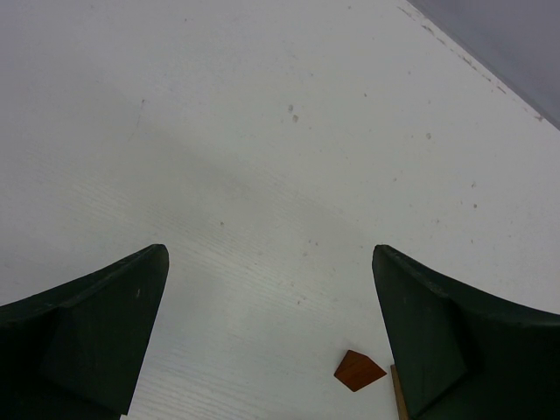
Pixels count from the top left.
| the dark reddish-brown block at [359, 371] width estimate | 0.03 metres |
